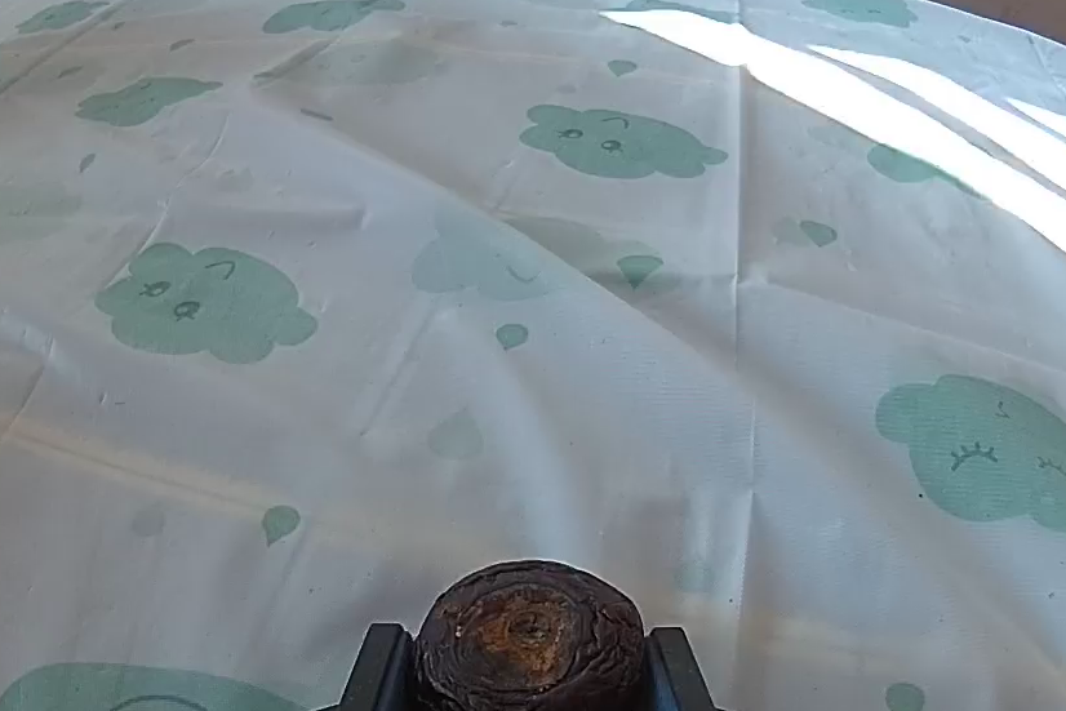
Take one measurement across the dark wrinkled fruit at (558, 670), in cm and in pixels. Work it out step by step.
Real span ~ 3.2 cm
Opposite edges: (416, 670), (643, 670)
Span in the image = 643 - 416 = 227 px
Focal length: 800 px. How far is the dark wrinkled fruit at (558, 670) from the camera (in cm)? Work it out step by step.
Distance = focal length * real span / span in the image = 800 * 3.2 / 227 = 11.3 cm
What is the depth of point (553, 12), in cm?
31.9
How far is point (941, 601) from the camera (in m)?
0.134
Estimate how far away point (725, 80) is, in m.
0.274
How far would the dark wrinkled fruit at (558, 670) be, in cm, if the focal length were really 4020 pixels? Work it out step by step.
Distance = focal length * real span / span in the image = 4020 * 3.2 / 227 = 56.7 cm
